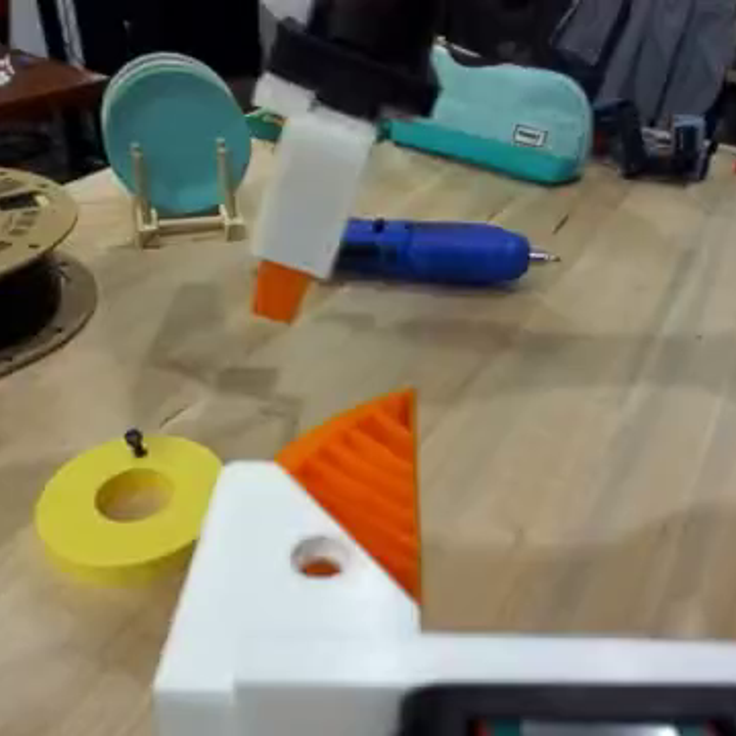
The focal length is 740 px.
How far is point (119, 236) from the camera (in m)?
0.616
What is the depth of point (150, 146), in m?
0.607
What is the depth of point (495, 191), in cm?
74.2
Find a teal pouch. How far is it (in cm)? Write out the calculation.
Pixel: (510, 123)
Endpoints: (480, 167), (509, 65)
Size in pixels = √((509 − 480)² + (167 − 65)²) = 106 px
Real size ≈ 10.4 cm
Distance from the camera = focal length × real size ÷ size in pixels = 740 × 10.4 ÷ 106 = 72.6 cm
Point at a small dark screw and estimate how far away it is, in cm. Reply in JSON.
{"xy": [131, 432], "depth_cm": 37.8}
